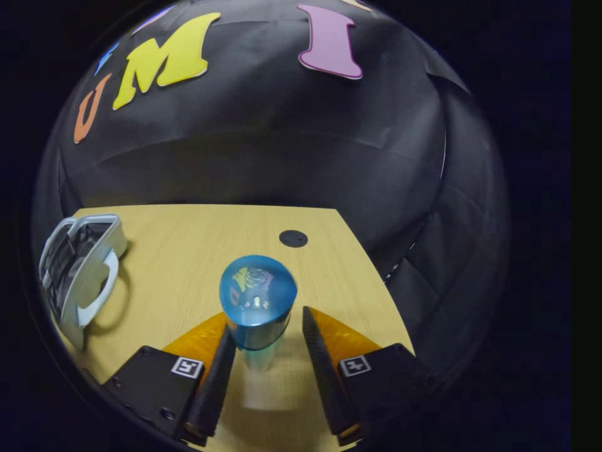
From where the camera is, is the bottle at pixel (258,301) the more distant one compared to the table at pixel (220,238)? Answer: no
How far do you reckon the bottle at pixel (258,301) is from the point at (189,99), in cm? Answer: 49.0
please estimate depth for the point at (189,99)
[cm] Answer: 30.4
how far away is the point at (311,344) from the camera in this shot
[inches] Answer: 4.1
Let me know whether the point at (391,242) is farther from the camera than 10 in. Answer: yes
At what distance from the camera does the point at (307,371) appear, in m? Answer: 0.162
